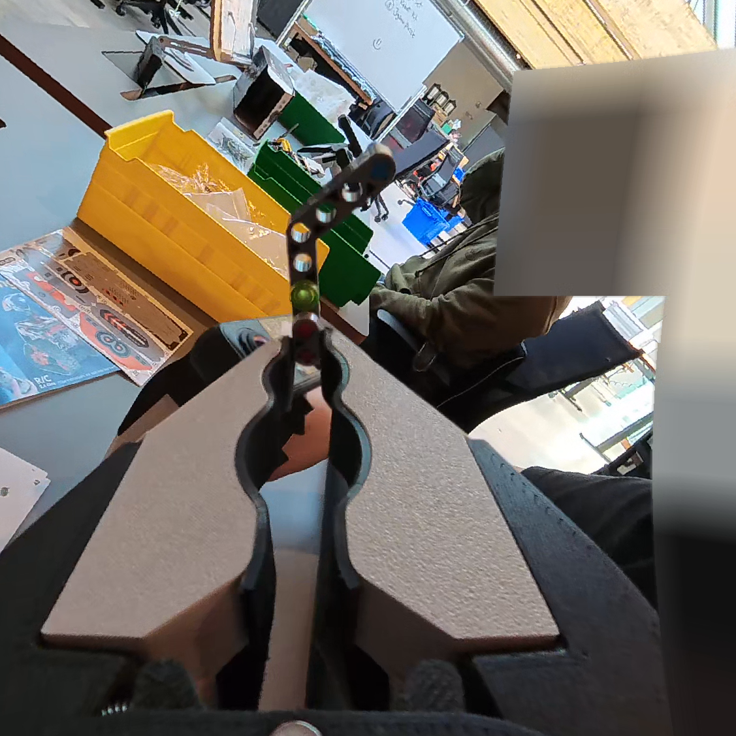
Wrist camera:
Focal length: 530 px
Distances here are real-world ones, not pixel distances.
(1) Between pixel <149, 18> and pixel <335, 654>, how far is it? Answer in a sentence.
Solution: I get 519.6 cm.
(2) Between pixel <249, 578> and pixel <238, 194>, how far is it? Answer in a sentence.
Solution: I get 68.9 cm.
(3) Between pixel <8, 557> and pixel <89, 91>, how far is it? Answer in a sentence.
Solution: I get 95.6 cm.
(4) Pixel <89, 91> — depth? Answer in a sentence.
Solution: That's 80.3 cm.
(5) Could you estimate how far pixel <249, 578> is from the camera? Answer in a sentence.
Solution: Its depth is about 6.9 cm.
